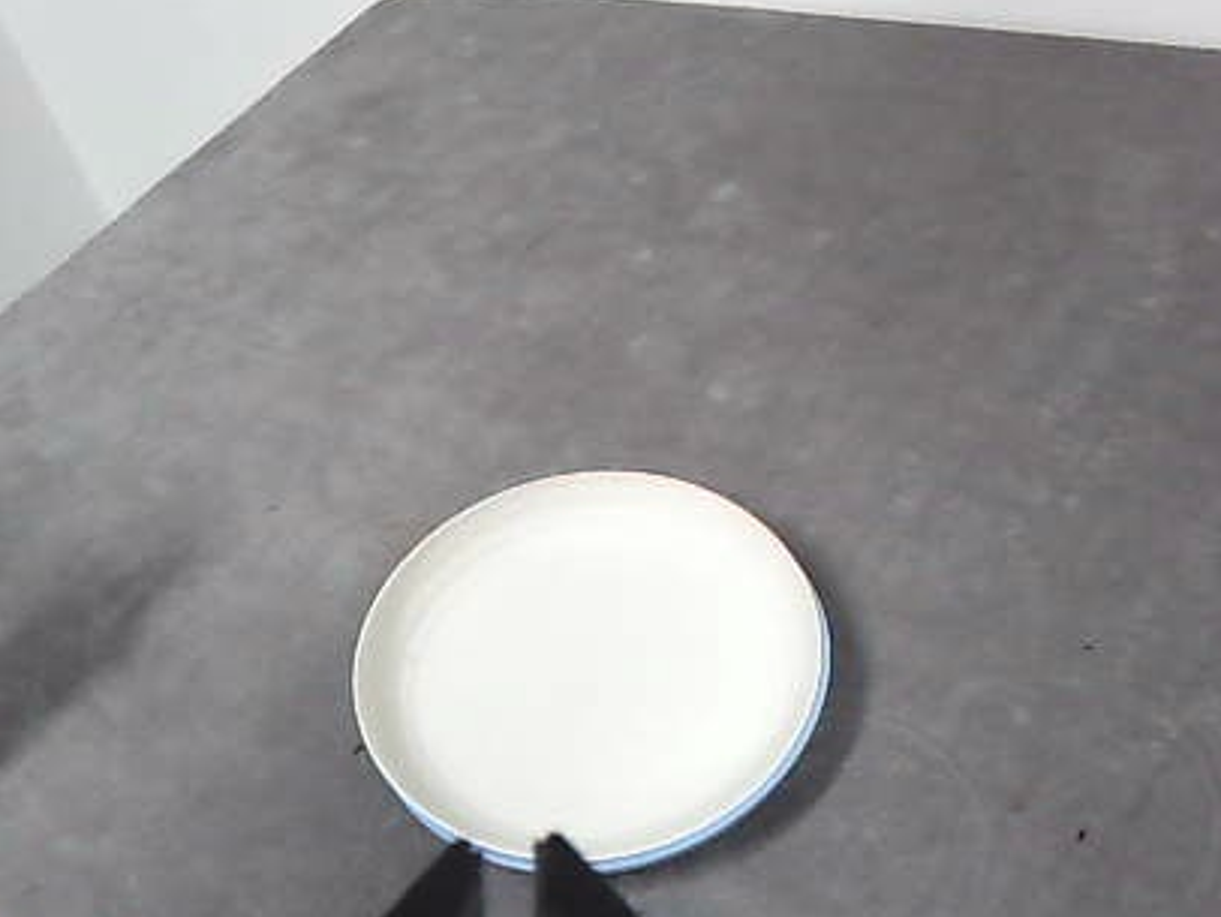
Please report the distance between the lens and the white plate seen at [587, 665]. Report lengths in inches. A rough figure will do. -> 23
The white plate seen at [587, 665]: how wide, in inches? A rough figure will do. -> 8
